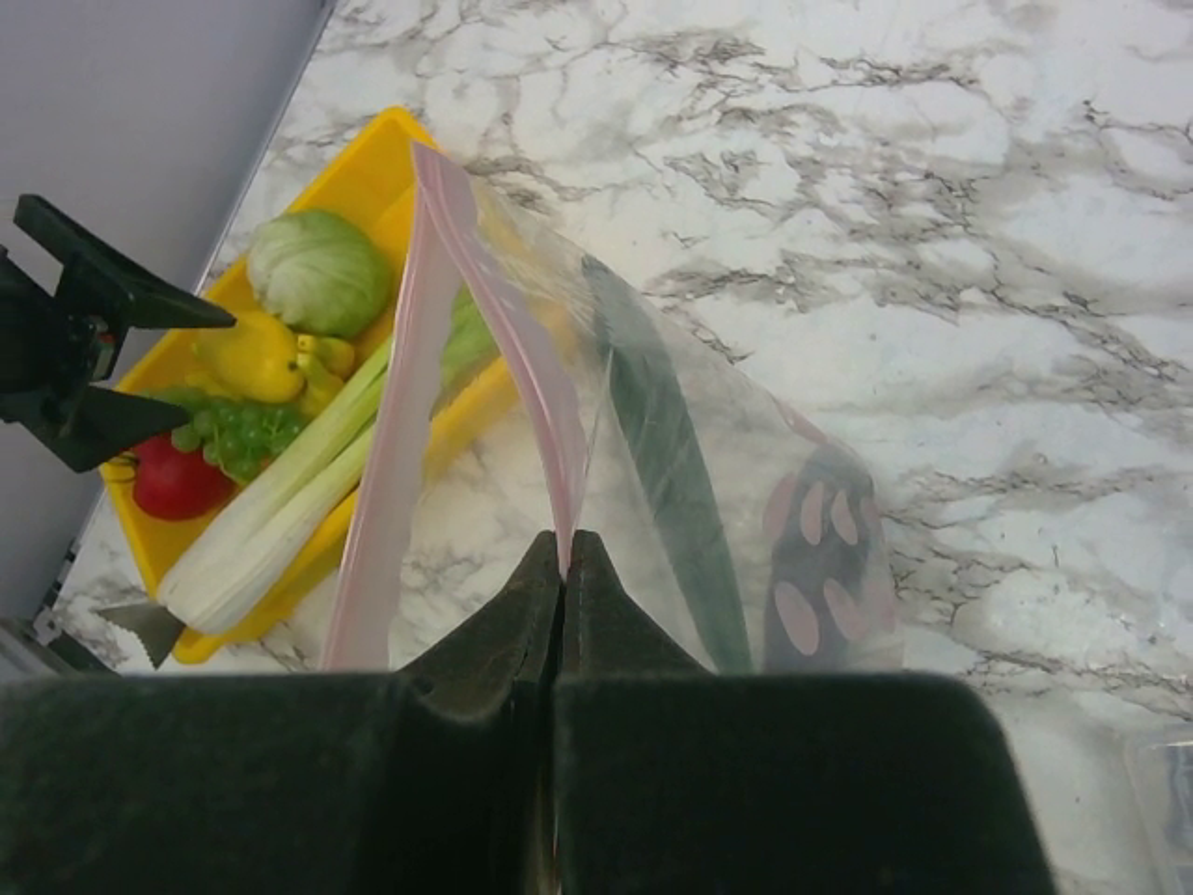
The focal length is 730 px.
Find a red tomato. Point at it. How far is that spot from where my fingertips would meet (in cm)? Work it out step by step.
Where the fingertips would meet: pixel (571, 548), depth ≈ 14.9 cm
Red tomato: pixel (176, 485), depth ≈ 54.3 cm
Ahead = object depth - fingertip depth = 54.3 - 14.9 = 39.4 cm
Right of the fingertips ≈ -31.2 cm
Down from the fingertips ≈ 0.6 cm
Distance = √(ahead² + right² + down²) = √(39.4² + (-31.2)² + 0.6²) = 50.3 cm
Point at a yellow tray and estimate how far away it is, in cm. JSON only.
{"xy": [366, 185], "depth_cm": 57.7}
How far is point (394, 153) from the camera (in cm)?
56.7
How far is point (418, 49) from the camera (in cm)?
64.0
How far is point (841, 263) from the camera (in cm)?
45.9
